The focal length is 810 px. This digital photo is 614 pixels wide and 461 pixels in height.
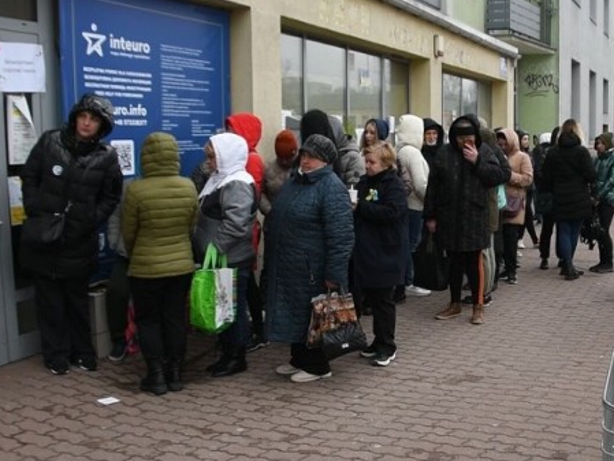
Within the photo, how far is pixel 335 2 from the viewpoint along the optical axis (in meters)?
9.54

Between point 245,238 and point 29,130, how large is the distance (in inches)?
69.4

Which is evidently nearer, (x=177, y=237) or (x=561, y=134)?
(x=177, y=237)

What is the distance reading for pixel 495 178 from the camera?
712 cm

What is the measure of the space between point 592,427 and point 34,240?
150 inches

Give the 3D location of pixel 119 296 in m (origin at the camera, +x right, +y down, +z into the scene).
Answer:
(-1.40, 0.49, 6.18)

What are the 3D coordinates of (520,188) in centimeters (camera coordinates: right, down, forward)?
(247, -49, 925)

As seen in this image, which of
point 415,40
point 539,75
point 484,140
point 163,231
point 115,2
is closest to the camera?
point 163,231

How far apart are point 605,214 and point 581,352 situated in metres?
4.16

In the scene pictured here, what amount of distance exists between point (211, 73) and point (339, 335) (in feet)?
11.3

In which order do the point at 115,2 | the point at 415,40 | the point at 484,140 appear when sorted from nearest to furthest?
1. the point at 115,2
2. the point at 484,140
3. the point at 415,40

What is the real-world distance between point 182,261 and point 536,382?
105 inches

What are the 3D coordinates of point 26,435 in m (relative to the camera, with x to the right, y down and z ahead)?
(-1.63, 1.20, 4.85)

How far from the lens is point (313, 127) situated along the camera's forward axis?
7.05 metres

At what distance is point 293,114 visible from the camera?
9257 millimetres

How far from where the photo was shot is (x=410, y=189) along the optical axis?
8100 mm

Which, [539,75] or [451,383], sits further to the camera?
[539,75]

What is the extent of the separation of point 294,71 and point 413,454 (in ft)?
19.0

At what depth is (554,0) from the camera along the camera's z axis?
2126cm

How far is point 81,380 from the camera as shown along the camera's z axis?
19.0 ft

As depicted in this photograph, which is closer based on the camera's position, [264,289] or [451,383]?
[451,383]

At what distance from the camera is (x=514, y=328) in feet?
24.2

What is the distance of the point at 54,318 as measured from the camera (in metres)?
5.87
